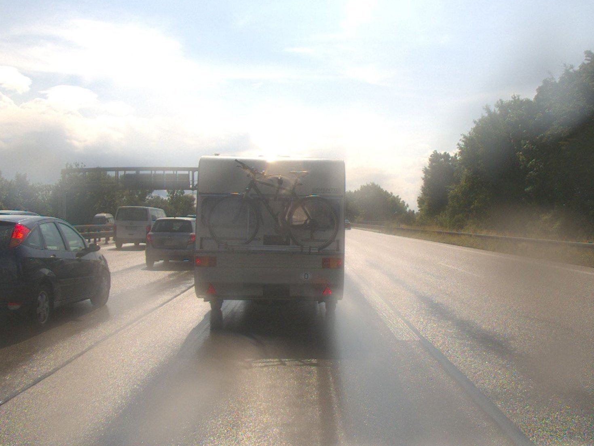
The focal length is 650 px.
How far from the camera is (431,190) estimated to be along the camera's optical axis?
7120 centimetres

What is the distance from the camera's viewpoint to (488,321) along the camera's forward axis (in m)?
9.95

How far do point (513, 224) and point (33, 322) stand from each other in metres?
36.5

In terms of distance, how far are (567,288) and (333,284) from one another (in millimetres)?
7756

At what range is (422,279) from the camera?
1703 cm

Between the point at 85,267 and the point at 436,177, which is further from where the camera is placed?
the point at 436,177

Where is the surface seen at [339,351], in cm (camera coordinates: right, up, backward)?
(59, -170, -904)

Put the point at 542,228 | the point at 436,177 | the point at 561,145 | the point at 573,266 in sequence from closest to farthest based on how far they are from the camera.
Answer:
1. the point at 573,266
2. the point at 561,145
3. the point at 542,228
4. the point at 436,177

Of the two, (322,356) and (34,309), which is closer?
(34,309)

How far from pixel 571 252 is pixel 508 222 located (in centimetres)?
1835

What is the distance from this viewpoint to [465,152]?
155ft

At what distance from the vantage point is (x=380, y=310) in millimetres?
10975

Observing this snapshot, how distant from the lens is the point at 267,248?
8.72 m

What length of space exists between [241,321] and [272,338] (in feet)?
3.50

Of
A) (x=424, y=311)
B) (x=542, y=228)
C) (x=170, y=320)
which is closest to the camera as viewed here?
(x=170, y=320)

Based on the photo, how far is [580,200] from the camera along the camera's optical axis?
32746mm

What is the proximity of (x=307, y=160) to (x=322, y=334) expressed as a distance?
8.58 ft

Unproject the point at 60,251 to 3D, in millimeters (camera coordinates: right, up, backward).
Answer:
(-3336, -388, -9355)

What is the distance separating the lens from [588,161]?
33935mm

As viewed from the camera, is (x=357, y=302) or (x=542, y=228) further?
(x=542, y=228)

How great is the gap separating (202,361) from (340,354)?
192 centimetres

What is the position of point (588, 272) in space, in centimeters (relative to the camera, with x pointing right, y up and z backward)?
(897, -144, -1973)

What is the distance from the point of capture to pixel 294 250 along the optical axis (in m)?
8.78
